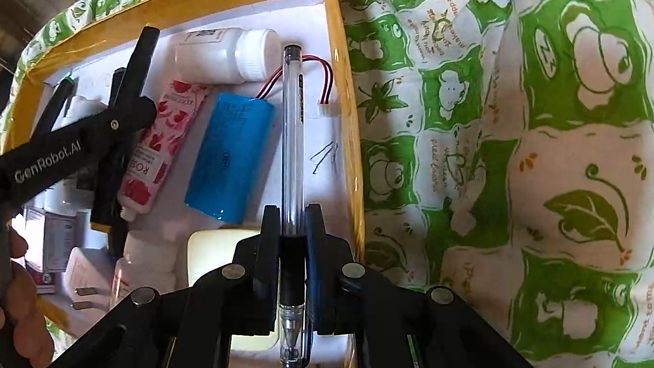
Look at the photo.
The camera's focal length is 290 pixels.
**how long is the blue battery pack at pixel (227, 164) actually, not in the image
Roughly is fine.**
Looks like 6cm.

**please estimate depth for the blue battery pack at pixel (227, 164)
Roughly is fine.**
Approximately 14cm.

